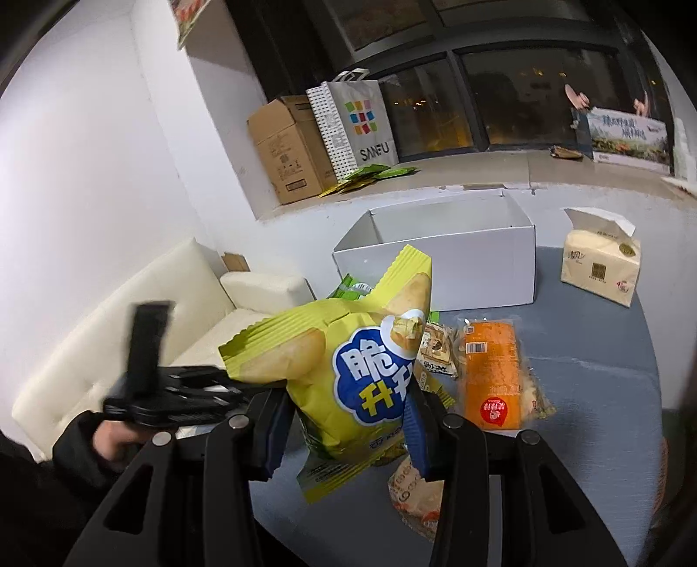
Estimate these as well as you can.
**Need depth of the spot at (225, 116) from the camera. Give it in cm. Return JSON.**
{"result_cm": 76.6}

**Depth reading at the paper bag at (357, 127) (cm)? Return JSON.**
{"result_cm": 83.3}

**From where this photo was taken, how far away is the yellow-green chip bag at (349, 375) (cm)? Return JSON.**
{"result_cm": 9.2}

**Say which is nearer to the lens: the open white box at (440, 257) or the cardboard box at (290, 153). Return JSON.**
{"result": "open white box"}

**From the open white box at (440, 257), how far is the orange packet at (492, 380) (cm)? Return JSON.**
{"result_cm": 17.4}

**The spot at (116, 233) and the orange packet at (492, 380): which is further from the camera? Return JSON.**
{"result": "spot at (116, 233)"}

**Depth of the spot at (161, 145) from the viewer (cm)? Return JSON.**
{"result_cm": 100.2}

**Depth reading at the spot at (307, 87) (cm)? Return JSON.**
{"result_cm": 99.1}

